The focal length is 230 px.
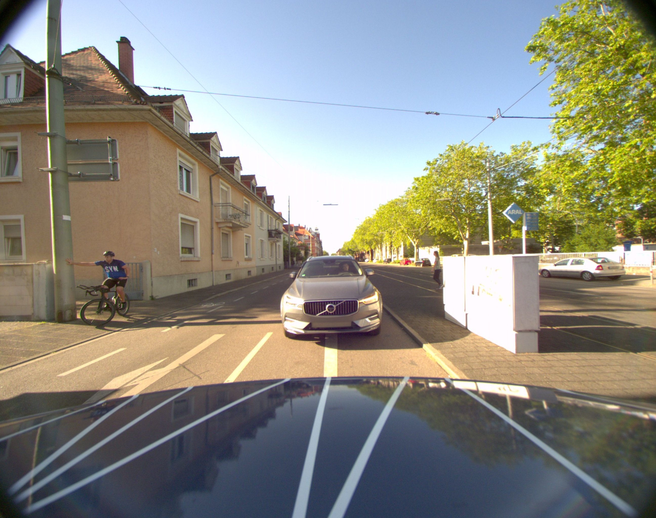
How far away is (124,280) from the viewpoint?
21.5 ft

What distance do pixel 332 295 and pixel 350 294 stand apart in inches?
13.5

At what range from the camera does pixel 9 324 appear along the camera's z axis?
5.80 m

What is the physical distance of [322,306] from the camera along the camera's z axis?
381cm

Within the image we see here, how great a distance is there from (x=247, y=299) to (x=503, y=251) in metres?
49.4

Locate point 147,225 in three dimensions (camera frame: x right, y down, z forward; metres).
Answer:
(-7.27, -1.44, 9.23)

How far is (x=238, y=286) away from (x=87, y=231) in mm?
7167

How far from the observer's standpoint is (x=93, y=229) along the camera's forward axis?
9.23m

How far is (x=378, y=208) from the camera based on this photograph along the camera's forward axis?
60.8 m

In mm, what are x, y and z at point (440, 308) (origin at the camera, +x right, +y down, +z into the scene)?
(3299, 1393, 6858)

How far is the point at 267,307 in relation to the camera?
334 inches

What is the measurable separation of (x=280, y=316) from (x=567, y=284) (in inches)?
656

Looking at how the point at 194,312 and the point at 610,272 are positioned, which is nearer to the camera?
the point at 194,312

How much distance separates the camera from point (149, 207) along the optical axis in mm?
9302

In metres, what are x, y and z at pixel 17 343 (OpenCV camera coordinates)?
(-6.61, 1.73, 4.88)

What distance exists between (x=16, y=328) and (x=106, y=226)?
4.77m

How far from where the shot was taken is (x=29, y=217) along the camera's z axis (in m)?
9.21

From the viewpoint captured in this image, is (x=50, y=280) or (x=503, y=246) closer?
(x=50, y=280)

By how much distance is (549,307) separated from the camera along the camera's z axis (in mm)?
6623

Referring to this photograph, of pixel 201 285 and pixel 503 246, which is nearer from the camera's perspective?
pixel 201 285

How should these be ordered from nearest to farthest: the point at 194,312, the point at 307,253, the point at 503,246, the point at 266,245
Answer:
1. the point at 194,312
2. the point at 266,245
3. the point at 503,246
4. the point at 307,253

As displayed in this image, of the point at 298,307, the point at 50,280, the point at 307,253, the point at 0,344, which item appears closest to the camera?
the point at 298,307

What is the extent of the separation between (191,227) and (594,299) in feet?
56.3
